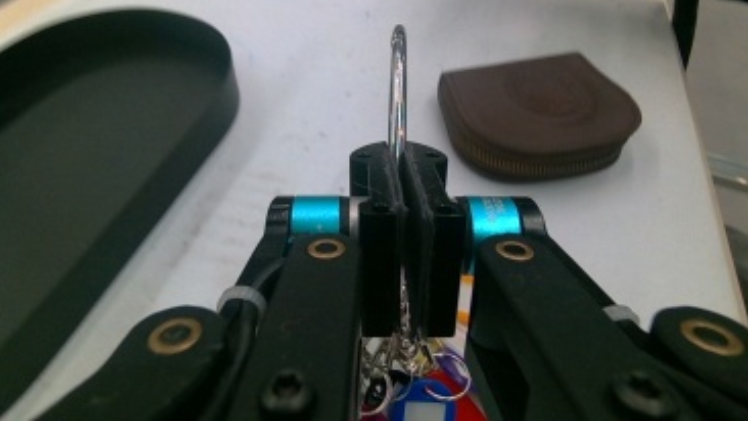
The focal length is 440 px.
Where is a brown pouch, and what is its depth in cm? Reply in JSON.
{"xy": [544, 119], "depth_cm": 24.7}
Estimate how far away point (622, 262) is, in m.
0.219
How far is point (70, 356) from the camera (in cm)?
18.5
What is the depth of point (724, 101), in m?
1.316
